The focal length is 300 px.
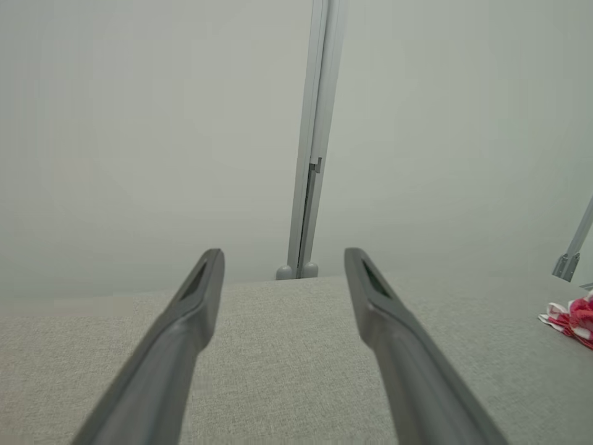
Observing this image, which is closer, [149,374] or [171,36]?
[149,374]

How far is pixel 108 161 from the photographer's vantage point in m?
0.51

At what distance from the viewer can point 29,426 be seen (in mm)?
197

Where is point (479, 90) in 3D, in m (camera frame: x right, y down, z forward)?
(0.426, -0.308, 0.705)

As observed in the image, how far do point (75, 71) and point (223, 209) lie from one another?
0.33 m

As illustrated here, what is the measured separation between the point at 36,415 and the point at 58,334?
9.8 cm

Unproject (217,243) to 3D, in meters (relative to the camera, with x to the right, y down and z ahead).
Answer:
(-0.163, 0.044, 0.634)

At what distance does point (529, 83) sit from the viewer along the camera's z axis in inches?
28.99

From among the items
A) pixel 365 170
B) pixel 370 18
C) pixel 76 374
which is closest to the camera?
pixel 76 374

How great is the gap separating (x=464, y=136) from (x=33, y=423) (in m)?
0.87

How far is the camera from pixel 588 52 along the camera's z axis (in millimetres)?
751

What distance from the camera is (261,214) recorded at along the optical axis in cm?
64.7

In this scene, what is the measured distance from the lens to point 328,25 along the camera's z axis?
56.1 cm

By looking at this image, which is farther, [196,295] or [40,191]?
[40,191]

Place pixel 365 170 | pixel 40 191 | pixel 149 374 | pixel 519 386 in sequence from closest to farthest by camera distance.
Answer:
pixel 149 374
pixel 519 386
pixel 40 191
pixel 365 170

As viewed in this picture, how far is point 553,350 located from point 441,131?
52.9 centimetres

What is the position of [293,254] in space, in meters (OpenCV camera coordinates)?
(-0.006, 0.075, 0.712)

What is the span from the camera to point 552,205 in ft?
2.97

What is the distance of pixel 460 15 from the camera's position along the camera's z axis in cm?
62.7

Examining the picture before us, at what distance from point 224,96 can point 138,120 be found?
153 mm

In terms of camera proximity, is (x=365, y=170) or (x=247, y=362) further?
(x=365, y=170)

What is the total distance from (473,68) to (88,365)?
2.814 ft

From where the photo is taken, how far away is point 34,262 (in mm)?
526
